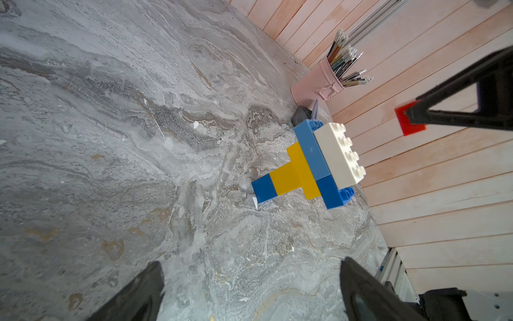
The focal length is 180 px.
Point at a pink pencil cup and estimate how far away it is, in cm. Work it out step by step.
Position in the image: (319, 85)
Edges: (306, 74), (326, 100)
Apparent size = √((326 − 306)² + (100 − 74)²) = 33 px
Physical size ≈ 8.2 cm
Depth = focal length × physical size ÷ apparent size = 180 × 8.2 ÷ 33 = 44.7 cm
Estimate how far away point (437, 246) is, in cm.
55.4
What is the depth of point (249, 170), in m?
0.277
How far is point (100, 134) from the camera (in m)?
0.164
